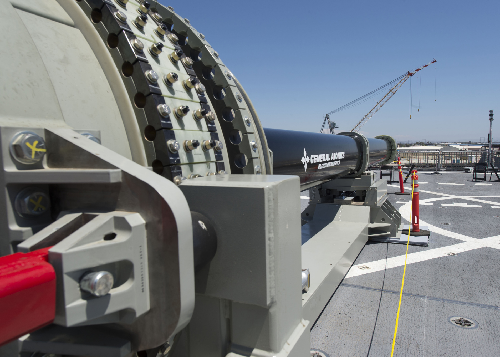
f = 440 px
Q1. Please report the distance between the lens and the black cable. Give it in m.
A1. 4.51 meters

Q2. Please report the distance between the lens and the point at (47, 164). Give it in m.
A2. 1.89 meters

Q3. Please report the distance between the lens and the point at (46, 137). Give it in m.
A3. 1.89 meters

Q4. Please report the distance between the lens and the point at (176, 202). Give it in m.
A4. 1.82 meters

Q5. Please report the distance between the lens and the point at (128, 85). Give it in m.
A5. 2.16 meters

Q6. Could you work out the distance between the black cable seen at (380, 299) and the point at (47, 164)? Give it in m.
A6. 3.66 meters

